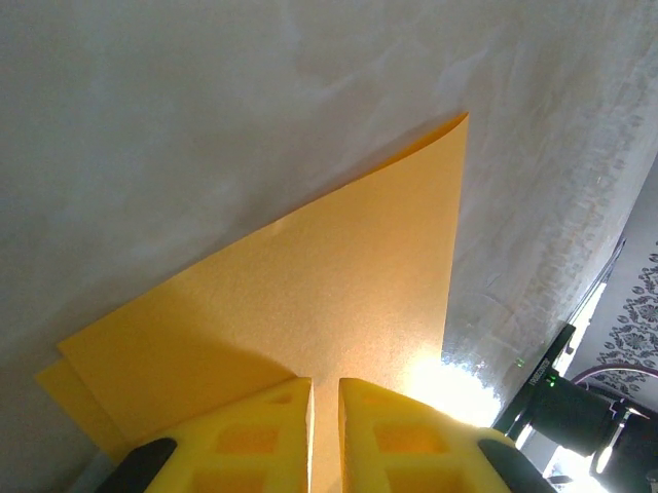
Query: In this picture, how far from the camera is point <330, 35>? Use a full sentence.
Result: From the viewpoint of this photo, point <330, 35> is 61 millimeters away.
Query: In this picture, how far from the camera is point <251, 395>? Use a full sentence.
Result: From the viewpoint of this photo, point <251, 395> is 81 millimeters away.
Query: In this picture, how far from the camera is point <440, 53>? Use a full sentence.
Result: From the viewpoint of this photo, point <440, 53> is 83 millimeters away.
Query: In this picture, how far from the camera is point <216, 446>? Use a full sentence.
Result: From the viewpoint of this photo, point <216, 446> is 66 millimeters away.
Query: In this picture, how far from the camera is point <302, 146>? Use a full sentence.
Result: From the viewpoint of this photo, point <302, 146> is 65 millimeters away.
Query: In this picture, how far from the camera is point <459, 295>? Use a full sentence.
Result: From the viewpoint of this photo, point <459, 295> is 150 millimeters away.
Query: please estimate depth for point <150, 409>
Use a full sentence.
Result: From the lens, point <150, 409> is about 64 millimeters away.
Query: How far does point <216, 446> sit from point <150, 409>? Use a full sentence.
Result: The estimated distance from point <216, 446> to point <150, 409> is 12 millimeters.
